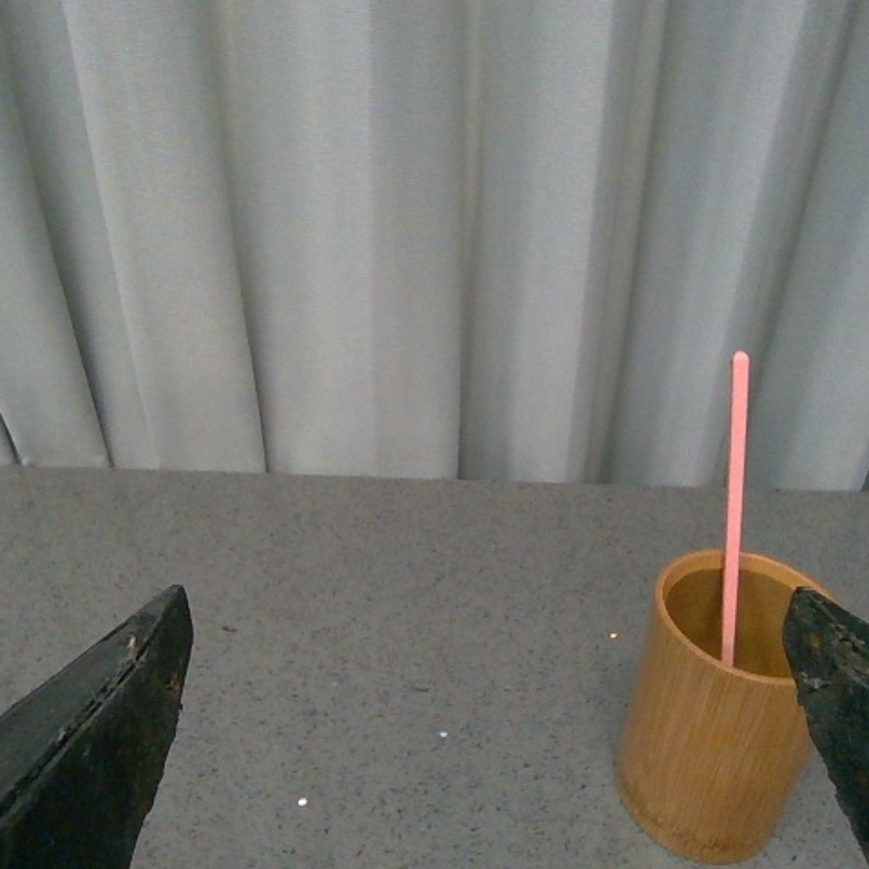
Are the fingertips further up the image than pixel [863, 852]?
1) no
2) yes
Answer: 2) yes
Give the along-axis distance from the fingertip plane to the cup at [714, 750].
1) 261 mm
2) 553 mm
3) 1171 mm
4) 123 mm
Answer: 4) 123 mm
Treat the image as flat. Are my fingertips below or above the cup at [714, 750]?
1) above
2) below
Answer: 1) above
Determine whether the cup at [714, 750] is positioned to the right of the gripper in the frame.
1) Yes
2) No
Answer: 1) Yes
